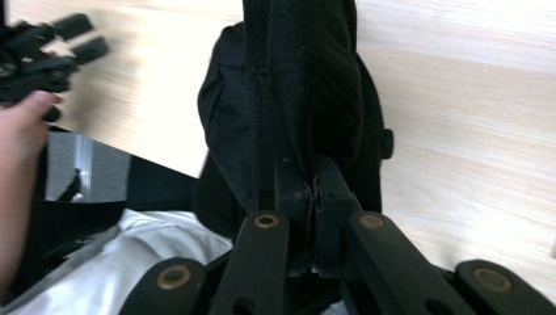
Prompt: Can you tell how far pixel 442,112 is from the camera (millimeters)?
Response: 260 mm

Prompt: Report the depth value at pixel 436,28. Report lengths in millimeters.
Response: 251 mm

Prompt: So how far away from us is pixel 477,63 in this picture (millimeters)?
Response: 244 mm

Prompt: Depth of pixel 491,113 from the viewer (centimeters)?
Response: 24.6 cm

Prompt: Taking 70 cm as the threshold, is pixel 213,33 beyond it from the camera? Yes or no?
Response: No

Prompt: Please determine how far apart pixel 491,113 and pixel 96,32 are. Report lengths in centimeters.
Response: 49.6 cm

